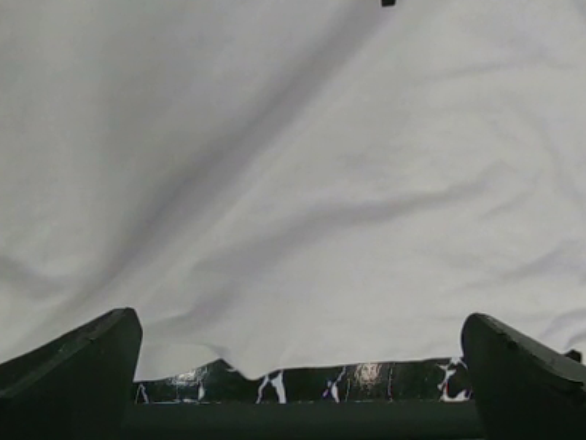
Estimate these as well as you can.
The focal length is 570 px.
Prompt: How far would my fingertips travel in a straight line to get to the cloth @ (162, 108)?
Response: Approx. 15.1 cm

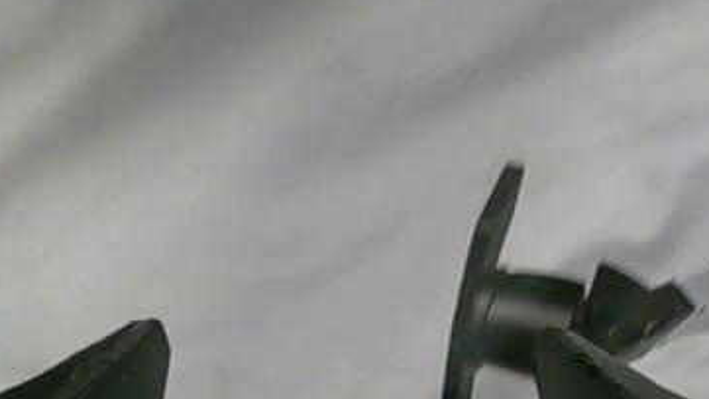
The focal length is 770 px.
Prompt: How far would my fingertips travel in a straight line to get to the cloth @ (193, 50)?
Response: Approx. 9.6 cm

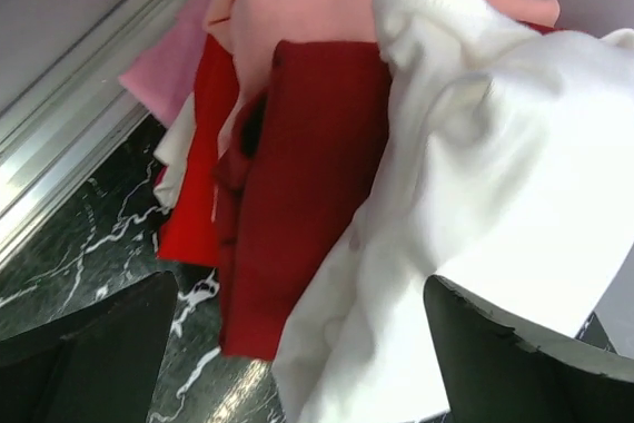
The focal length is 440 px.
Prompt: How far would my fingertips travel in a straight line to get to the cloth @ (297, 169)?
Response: Approx. 5.0 cm

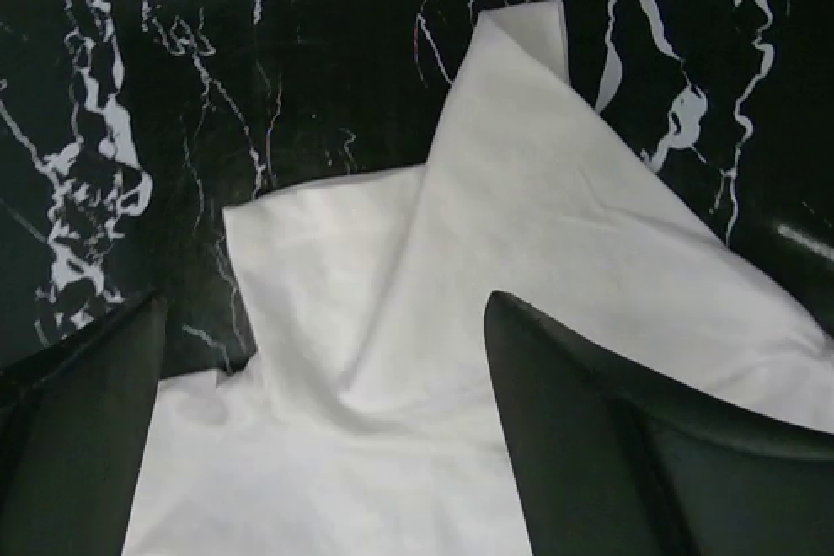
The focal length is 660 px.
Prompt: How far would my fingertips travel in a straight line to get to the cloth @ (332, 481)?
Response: Approx. 16.6 cm

